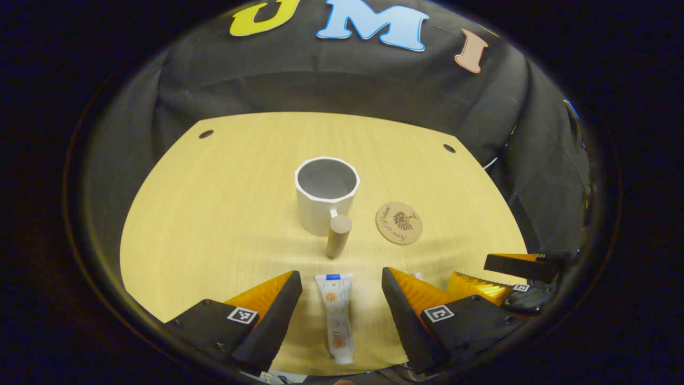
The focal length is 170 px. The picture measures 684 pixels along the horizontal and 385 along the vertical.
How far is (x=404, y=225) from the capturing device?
0.295 m

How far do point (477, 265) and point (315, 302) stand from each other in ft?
1.185

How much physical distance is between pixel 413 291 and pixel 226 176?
37.5 centimetres

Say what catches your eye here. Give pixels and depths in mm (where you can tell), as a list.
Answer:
- toothpaste tube (337,315): 180 mm
- white cup (326,192)
- round cork coaster (398,223): 295 mm
- wooden handle (338,236): 170 mm

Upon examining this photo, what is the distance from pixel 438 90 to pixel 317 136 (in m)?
0.506

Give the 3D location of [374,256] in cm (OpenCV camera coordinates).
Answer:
(5.1, 10.7, 24.9)

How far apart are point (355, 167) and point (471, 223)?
34.4cm

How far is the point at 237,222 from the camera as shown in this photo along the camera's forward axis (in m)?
0.240

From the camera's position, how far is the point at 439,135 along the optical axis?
622 mm

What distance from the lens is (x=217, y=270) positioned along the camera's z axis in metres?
0.182

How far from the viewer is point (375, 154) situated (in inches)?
16.50

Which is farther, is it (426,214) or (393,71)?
(393,71)

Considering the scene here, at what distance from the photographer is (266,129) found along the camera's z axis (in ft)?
1.374

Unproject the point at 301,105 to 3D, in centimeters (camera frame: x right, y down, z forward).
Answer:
(-16.1, -41.1, 57.8)

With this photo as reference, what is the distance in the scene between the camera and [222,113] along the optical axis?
55.2cm

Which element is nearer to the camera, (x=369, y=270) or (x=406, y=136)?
(x=369, y=270)

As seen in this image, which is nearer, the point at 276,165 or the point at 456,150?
the point at 276,165

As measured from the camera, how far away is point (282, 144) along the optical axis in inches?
15.04
